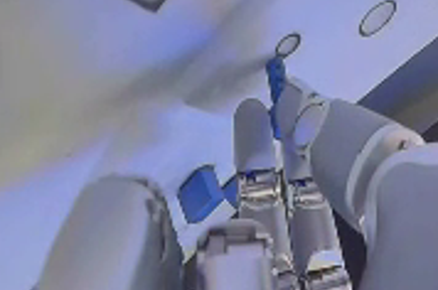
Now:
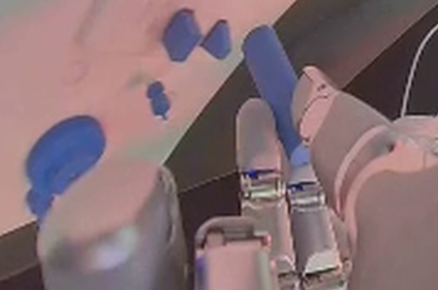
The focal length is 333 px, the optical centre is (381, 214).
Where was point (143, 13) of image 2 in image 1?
[157, 175]
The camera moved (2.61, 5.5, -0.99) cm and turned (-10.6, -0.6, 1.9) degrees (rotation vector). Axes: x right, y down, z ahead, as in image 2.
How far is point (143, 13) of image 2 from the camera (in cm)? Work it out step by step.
In image 1: (157, 175)
Lens distortion: too large to triangulate
Depth ≈ 15.0 cm
